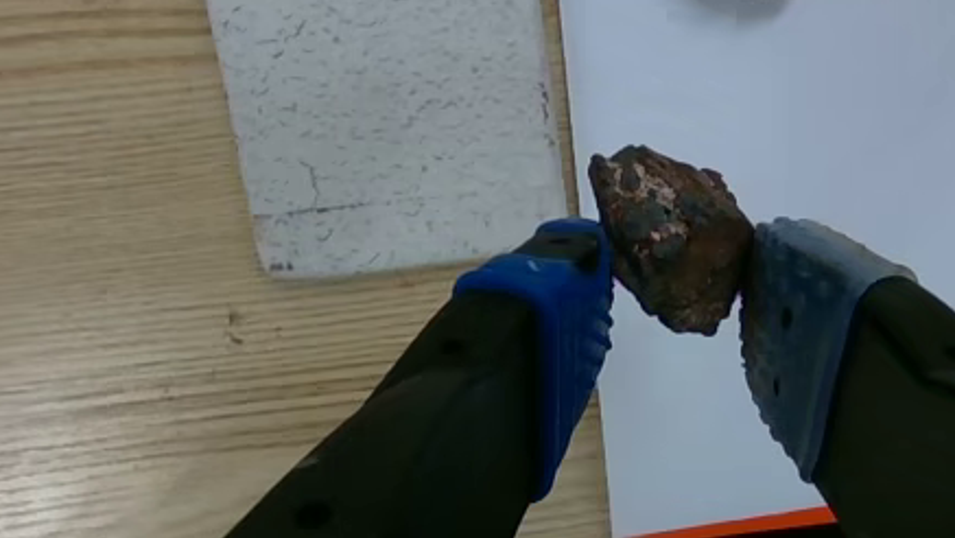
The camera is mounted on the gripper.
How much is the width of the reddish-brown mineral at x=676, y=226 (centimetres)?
~2.1 cm
